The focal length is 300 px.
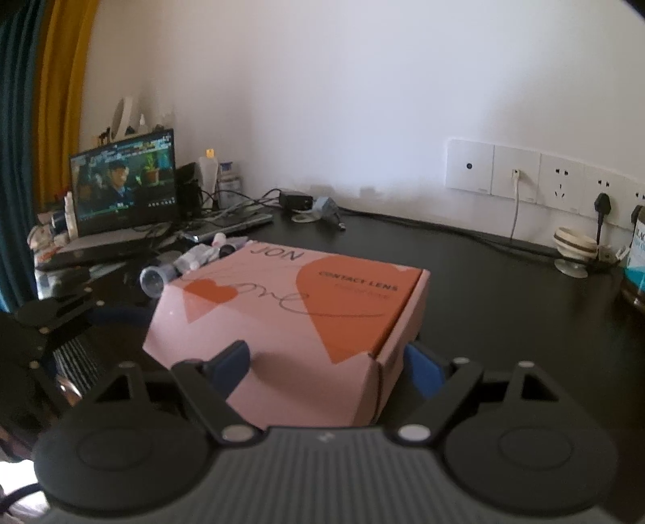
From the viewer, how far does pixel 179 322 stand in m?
0.173

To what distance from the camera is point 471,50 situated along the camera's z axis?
13.93 inches

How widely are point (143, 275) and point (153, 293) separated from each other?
0.024 metres

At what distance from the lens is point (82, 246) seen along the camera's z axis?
55.3cm

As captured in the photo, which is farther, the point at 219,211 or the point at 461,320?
the point at 219,211

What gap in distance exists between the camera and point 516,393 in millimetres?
63

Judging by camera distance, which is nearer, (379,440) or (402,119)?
(379,440)

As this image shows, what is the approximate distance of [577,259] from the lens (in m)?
0.331

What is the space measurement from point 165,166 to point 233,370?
718 millimetres

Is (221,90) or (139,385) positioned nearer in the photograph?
(139,385)

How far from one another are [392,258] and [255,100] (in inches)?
22.29

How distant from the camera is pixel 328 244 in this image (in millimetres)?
440

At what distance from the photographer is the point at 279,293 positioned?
0.568ft

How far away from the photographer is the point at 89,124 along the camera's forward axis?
95.6cm

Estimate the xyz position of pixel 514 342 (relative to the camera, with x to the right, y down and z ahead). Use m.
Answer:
(0.168, 0.059, 0.220)

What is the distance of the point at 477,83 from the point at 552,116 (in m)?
0.141

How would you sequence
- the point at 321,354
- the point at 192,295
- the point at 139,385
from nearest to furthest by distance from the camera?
1. the point at 139,385
2. the point at 321,354
3. the point at 192,295

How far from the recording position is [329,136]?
23.13 inches

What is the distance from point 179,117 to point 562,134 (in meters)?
1.086

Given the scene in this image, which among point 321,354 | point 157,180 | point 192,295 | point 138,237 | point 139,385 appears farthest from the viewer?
point 157,180

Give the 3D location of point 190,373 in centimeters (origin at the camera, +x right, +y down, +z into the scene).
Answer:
(-4.2, 3.0, 8.3)

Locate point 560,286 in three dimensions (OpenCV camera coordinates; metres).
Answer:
(0.301, 0.013, 0.293)

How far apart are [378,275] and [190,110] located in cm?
94.2
